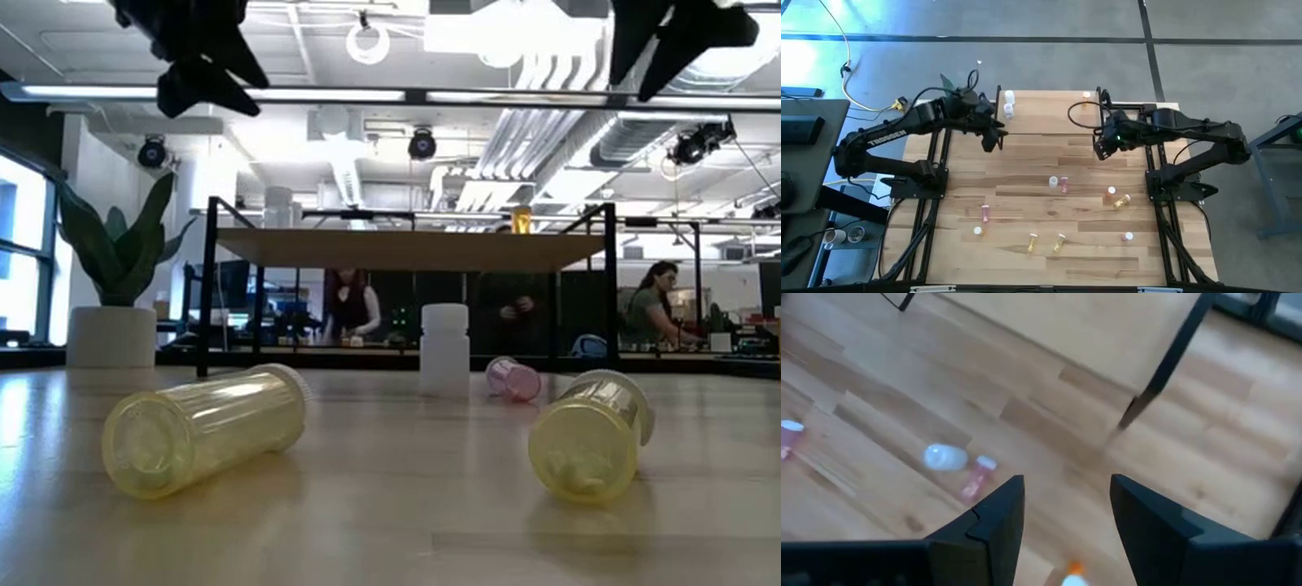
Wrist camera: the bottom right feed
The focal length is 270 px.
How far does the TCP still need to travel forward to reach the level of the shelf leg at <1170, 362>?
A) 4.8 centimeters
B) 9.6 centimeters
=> B)
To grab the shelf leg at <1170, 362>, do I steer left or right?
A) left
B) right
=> B)
